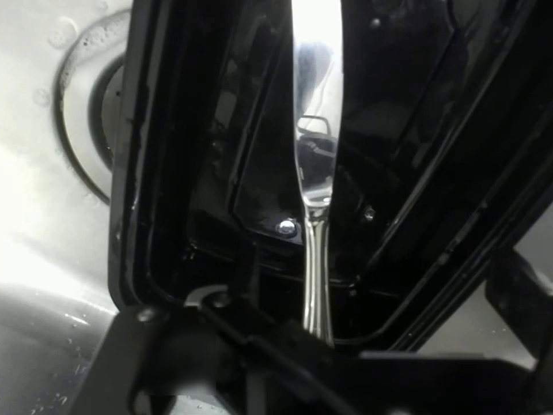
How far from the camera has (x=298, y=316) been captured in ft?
0.813

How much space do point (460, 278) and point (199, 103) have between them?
0.431 feet

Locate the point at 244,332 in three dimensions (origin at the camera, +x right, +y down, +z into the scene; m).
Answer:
(-0.007, 0.029, 0.098)

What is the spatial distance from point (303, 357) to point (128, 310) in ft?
0.162

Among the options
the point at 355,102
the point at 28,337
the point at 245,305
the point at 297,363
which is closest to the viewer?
the point at 297,363

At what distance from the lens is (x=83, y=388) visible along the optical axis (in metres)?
0.085

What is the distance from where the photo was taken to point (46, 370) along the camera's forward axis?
241mm

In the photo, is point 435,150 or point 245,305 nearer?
point 245,305

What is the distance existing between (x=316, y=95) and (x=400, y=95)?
4.1 cm

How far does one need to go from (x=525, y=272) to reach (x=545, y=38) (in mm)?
85

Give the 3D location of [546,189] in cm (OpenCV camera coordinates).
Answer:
(9.6, -0.6, 14.6)

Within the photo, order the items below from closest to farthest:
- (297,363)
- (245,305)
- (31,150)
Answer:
(297,363) → (245,305) → (31,150)

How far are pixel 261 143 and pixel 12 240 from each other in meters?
0.149

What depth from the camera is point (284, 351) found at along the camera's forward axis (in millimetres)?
88

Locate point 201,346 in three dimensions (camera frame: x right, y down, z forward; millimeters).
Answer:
(-20, 37, 114)

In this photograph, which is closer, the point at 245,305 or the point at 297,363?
the point at 297,363

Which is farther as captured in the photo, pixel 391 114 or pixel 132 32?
pixel 391 114

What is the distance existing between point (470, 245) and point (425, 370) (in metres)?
0.099

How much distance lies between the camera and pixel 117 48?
17.8cm

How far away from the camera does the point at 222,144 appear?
19.5cm

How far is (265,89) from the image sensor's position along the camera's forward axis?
7.06 inches

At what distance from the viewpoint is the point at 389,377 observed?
7.9 cm

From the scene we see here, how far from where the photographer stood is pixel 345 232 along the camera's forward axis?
0.226 metres
